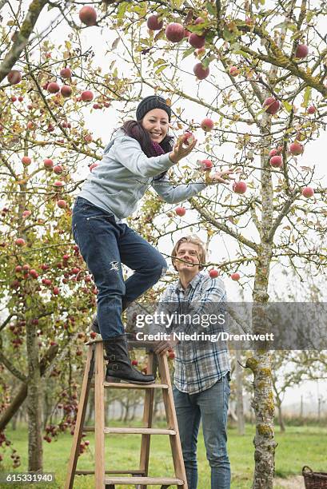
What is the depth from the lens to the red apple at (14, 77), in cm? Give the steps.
Edge pixels: (14, 69), (14, 85)
Physical span across the line of sight ≈ 7.0 cm
Span in pixels = 85 − 69 = 16 px
Focal length ≈ 570 px
Depth = focal length × physical span / span in pixels = 570 × 7.0 / 16 = 249.4 cm
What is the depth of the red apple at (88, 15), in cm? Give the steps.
Edge pixels: (87, 5), (87, 26)
Physical span across the line of sight ≈ 8.5 cm
Span in pixels = 26 − 5 = 21 px
Depth = focal length × physical span / span in pixels = 570 × 8.5 / 21 = 230.7 cm
